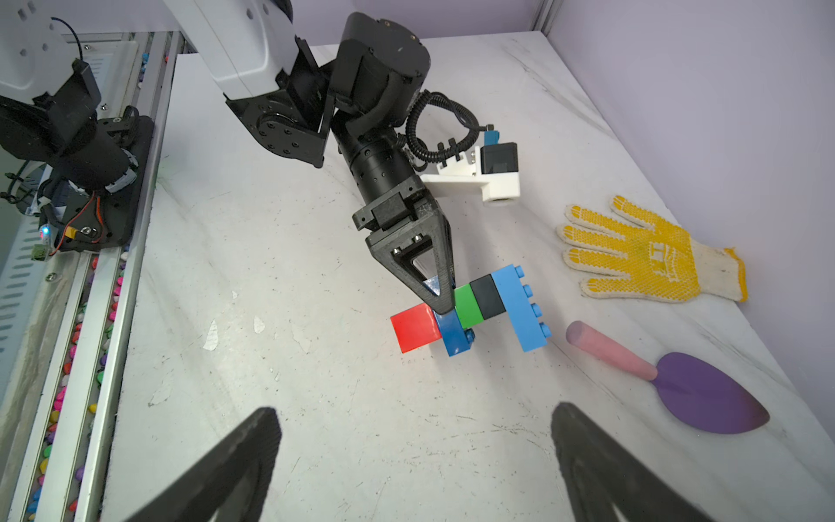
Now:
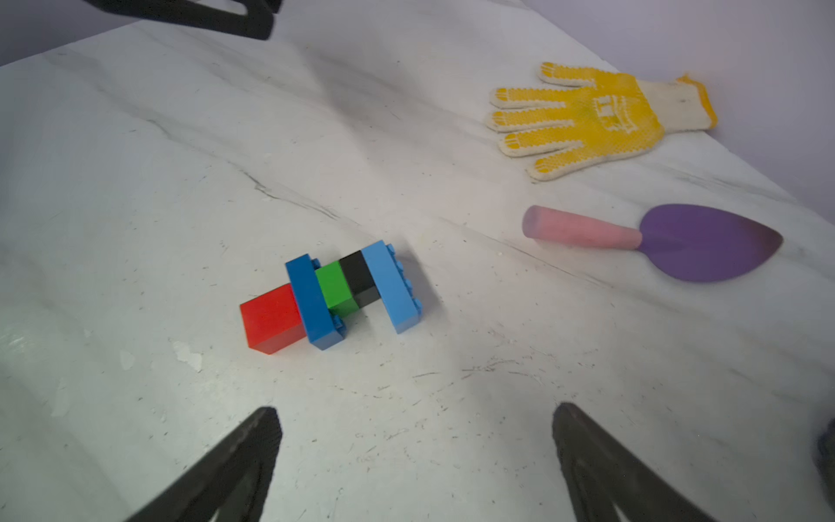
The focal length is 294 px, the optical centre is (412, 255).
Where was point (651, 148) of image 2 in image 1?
[685, 301]
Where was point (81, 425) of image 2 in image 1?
[223, 361]
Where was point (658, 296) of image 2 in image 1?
[656, 425]
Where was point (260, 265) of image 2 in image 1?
[362, 287]
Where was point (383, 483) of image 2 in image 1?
[419, 484]
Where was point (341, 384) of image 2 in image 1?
[403, 401]
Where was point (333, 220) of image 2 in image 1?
hidden
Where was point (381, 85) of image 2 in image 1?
hidden
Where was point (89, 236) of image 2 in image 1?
[245, 219]
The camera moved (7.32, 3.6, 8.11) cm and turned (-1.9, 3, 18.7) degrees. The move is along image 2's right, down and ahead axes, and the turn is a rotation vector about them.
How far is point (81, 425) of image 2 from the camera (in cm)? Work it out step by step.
In image 1: (223, 361)
Lens distortion: small, but non-square pixels can throw off triangulation
Depth by eye ~ 21.4 cm
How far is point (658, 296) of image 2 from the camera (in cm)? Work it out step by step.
In image 1: (656, 425)
Lens distortion: small, but non-square pixels can throw off triangulation
Depth by eye ~ 24.6 cm
